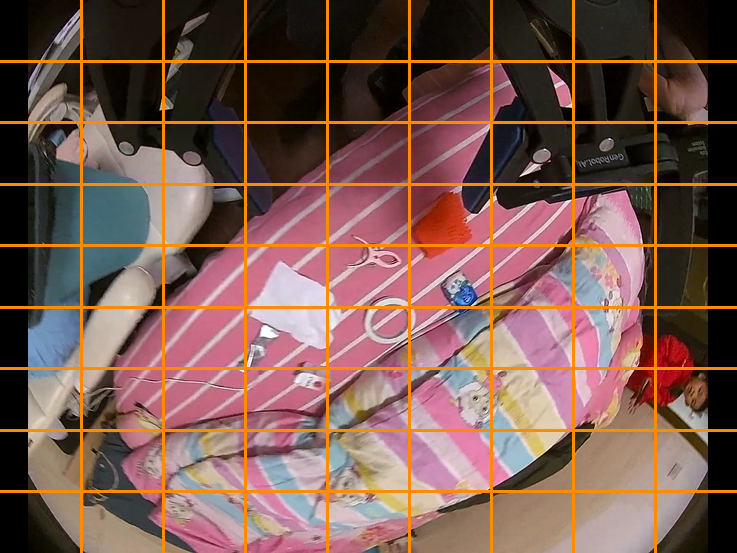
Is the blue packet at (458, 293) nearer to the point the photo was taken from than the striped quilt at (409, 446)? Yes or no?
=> no
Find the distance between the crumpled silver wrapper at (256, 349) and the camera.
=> It's about 18.7 in away.
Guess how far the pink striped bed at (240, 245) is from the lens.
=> 17.2 in or so.
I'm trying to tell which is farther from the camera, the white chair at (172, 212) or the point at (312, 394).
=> The more distant is the point at (312, 394).
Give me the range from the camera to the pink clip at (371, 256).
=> Approximately 18.0 in.
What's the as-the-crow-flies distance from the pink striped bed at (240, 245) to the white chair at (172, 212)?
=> Close to 6.6 in.
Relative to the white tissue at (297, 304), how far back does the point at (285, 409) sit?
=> Just about 3.2 in.
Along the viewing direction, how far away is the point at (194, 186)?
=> 15.5 in.
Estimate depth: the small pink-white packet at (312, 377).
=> I'd say 19.3 in.
